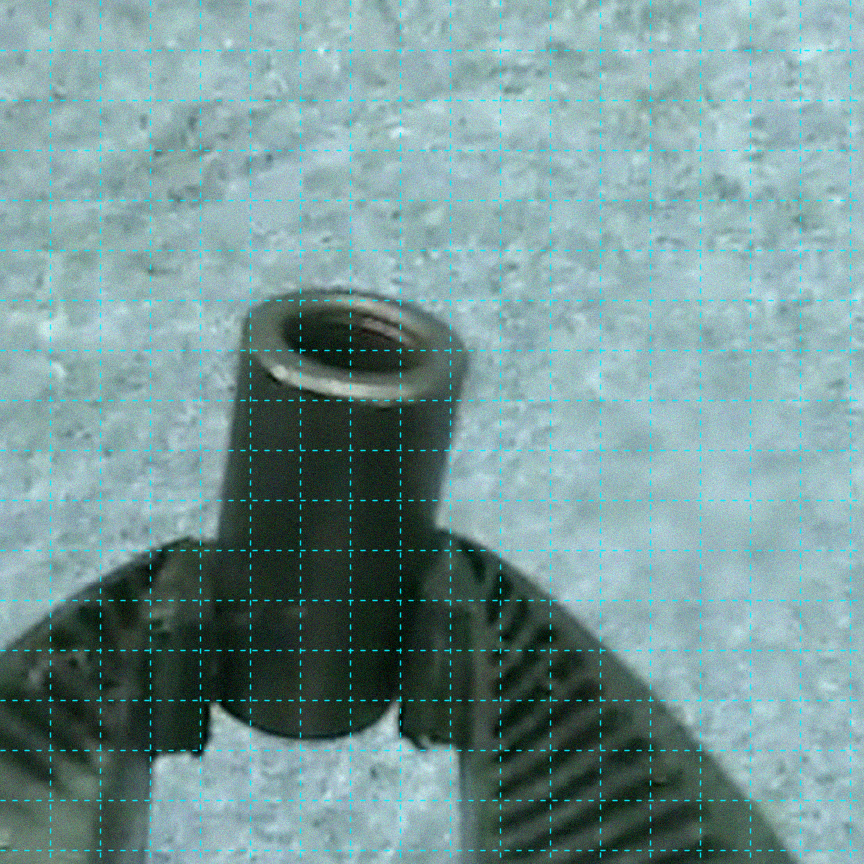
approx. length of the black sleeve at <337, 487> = 4.0 cm.
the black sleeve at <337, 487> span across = 1.8 cm.
